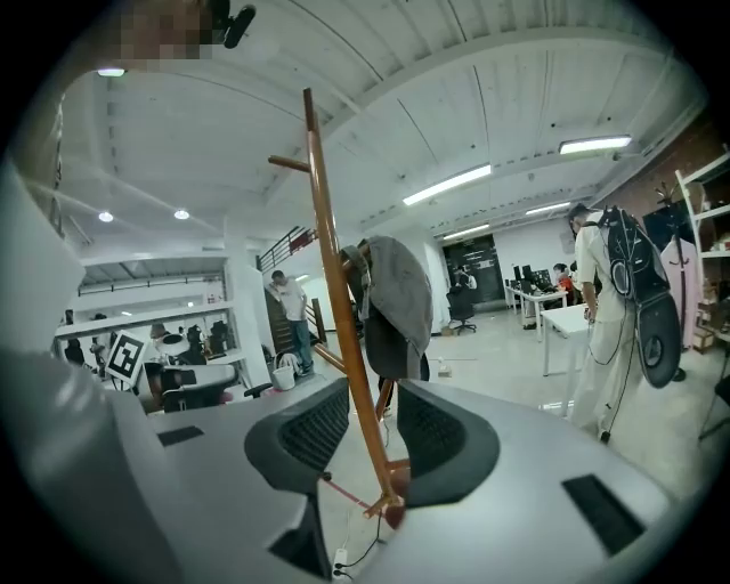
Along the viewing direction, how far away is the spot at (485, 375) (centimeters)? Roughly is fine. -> roughly 190 cm
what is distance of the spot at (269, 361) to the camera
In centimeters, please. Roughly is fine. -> roughly 328 cm
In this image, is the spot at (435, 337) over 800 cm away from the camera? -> nope
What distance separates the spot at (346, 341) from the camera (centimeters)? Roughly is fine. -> roughly 25 cm
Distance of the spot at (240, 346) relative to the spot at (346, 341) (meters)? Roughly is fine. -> roughly 1.80 m
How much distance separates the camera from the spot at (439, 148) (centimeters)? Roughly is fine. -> roughly 165 cm
